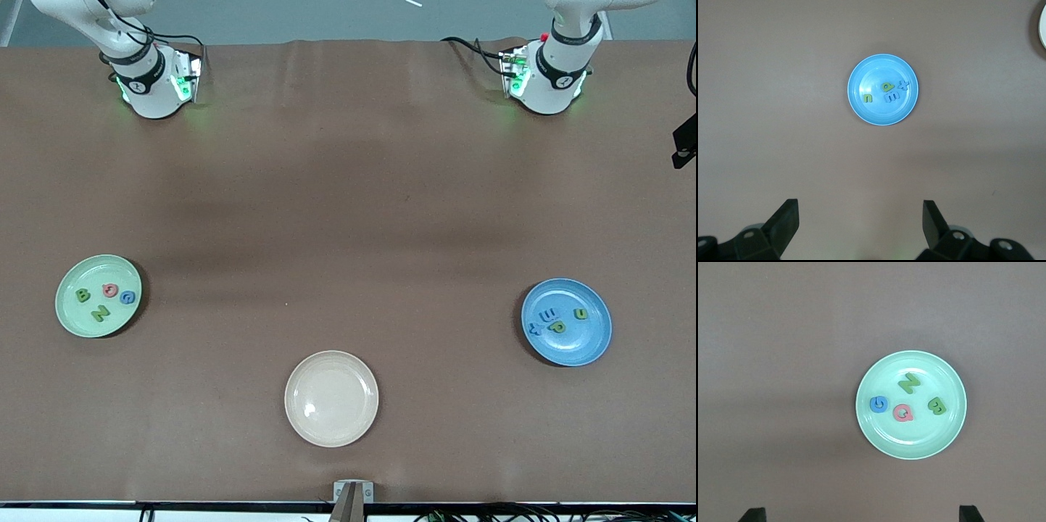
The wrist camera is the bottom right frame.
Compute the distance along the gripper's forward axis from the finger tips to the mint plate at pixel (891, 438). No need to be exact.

Approx. 0.44 m.

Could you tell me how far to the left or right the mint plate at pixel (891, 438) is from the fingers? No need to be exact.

From here, 0.03 m right.

